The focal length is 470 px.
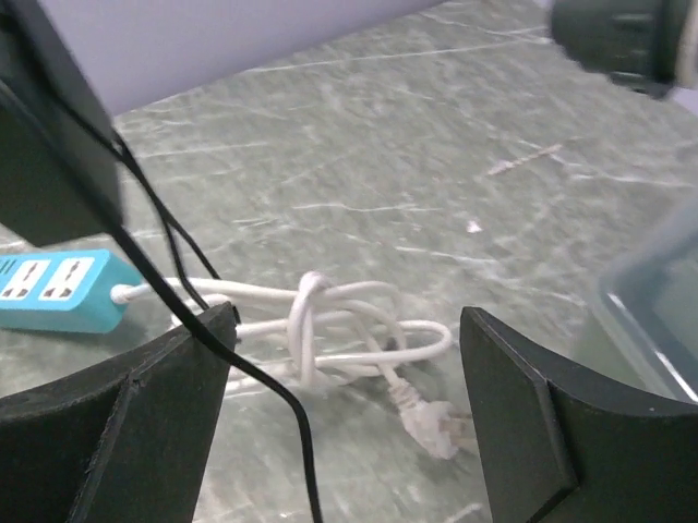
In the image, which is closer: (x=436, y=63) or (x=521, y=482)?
(x=521, y=482)

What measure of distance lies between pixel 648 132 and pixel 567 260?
185mm

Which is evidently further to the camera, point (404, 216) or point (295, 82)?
point (295, 82)

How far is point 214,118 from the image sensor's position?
1.692 ft

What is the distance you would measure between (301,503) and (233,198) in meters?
0.270

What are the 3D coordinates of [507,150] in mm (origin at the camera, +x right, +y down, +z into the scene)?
(153, -107, 450)

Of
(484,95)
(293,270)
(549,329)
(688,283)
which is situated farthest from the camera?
(484,95)

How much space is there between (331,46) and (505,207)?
31.0cm

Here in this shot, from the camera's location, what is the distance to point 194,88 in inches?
21.51

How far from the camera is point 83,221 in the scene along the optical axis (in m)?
0.143

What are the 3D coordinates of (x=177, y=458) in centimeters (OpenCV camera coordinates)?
(-3.8, 4.4, 10.7)

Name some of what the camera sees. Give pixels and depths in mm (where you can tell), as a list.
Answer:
- knotted white cable (332, 325)
- black cord (301, 429)
- white plug (433, 421): 296 mm

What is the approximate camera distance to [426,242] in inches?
15.76

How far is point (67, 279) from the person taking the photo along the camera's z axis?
1.074 ft

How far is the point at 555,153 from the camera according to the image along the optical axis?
444 millimetres

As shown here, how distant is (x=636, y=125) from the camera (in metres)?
0.455

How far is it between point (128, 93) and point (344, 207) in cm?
30.0

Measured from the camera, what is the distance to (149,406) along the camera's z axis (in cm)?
9.4
